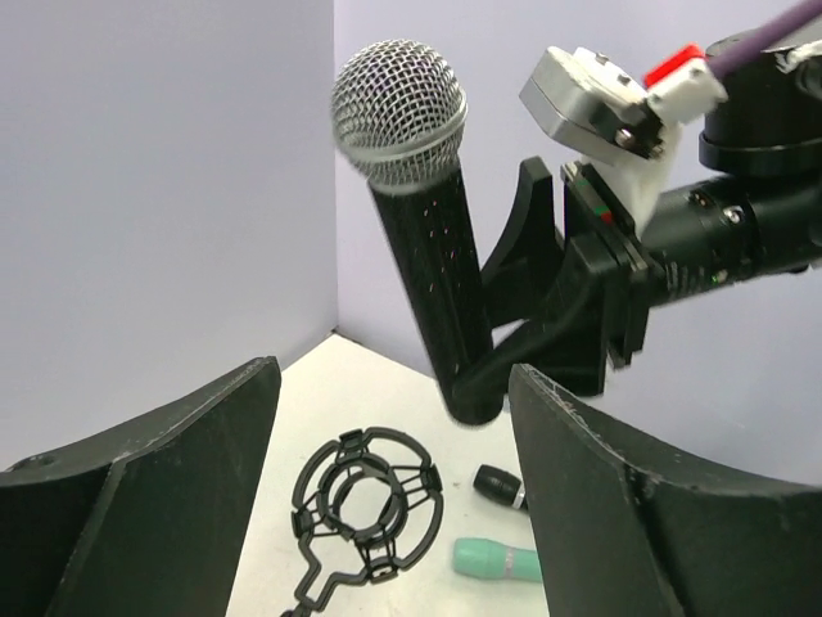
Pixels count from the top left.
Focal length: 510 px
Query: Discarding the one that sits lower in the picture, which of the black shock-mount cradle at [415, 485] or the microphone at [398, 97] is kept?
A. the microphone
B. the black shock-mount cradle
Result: A. the microphone
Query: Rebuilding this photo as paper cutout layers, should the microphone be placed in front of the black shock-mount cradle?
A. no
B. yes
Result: B. yes
